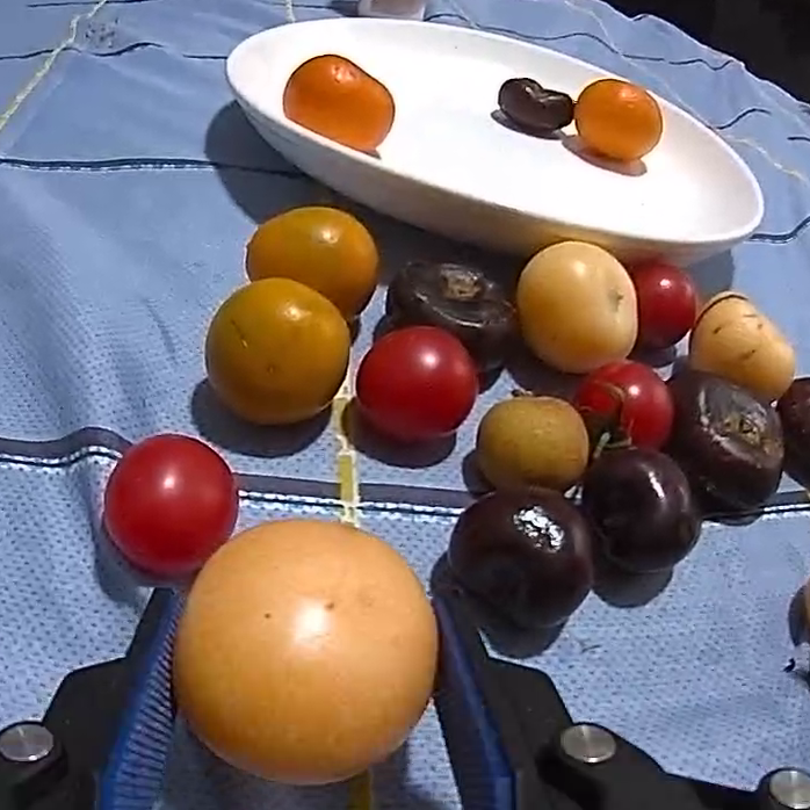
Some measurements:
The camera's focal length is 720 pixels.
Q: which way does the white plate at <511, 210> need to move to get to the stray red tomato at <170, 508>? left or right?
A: left
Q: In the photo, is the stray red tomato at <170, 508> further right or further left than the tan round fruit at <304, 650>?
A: left
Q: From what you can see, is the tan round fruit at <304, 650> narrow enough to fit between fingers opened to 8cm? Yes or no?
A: yes
